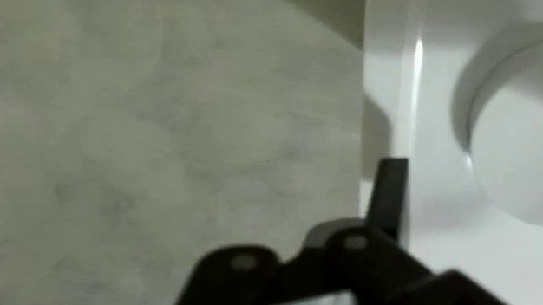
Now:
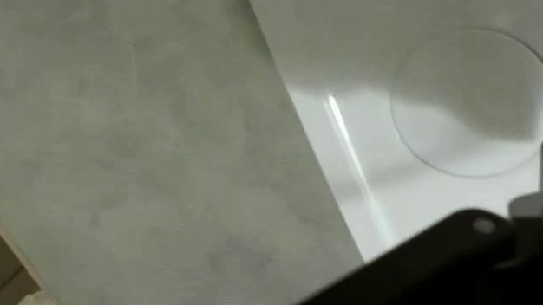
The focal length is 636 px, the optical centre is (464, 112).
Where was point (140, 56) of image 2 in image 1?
out of view
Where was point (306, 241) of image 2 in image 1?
[187, 193]
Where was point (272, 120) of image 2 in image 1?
[198, 53]
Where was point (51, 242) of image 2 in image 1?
out of view
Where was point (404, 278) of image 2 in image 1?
on the gripper
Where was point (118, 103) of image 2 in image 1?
out of view
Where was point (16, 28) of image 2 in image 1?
out of view
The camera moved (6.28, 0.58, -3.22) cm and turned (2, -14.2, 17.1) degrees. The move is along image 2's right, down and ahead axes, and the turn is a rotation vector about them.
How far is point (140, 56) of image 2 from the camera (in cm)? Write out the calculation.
Same point in image 1: out of view, so can't triangulate
Depth by eye: about 37.8 cm
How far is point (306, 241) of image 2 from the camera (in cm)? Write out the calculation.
Same point in image 1: (187, 193)
Lens distortion: small
With the camera's turn undone = (187, 193) rotated by (-2, 14.2, -17.1) degrees = (392, 260)
Shift in x = 392 - 306 = 86 px
Pixels from centre = 392 - 464 = -72 px
Depth = (focal length * move right - pixels from centre * move ahead) / shift = (636 * 6.28 - (-72) * (-3.22)) / 86 = (3994.08 - 231.84) / 86 = 3762.24 / 86 = 43.7 cm
